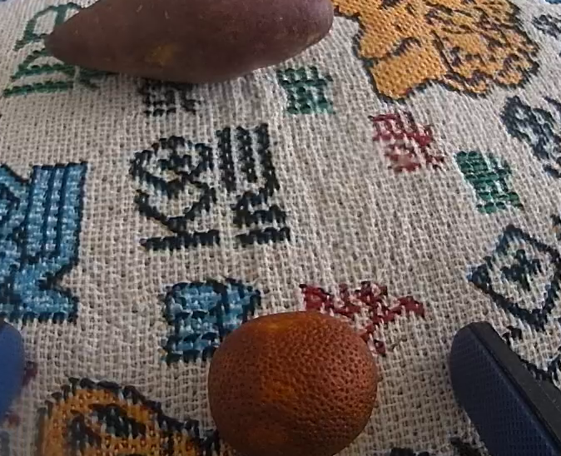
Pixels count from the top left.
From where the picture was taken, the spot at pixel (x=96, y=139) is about 144 mm away.
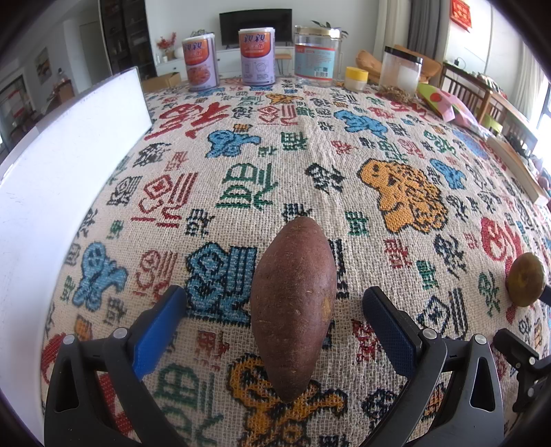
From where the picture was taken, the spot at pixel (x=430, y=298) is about 104 mm away.
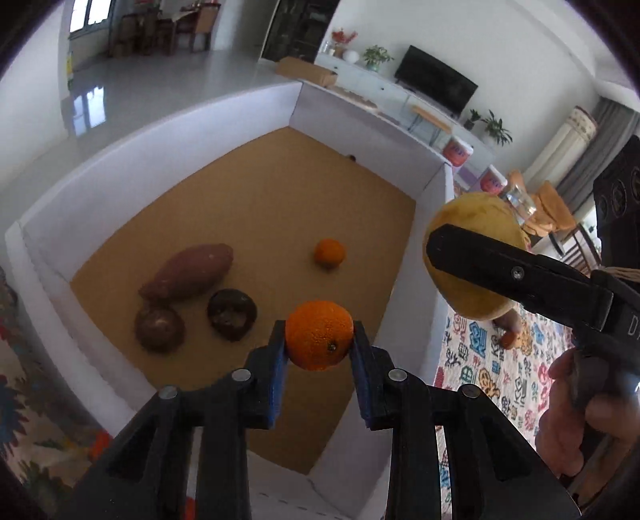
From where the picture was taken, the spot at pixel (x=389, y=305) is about 256 mm away.
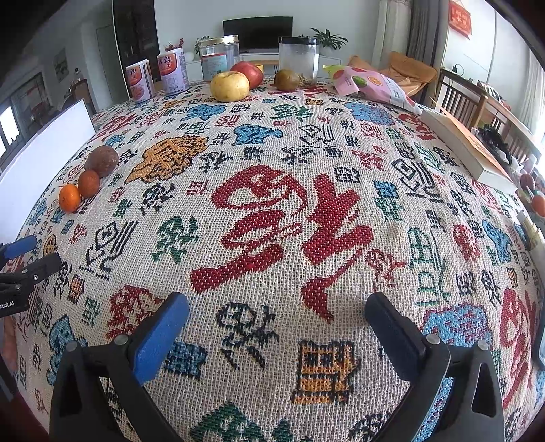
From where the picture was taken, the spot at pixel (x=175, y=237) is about 136 mm away.
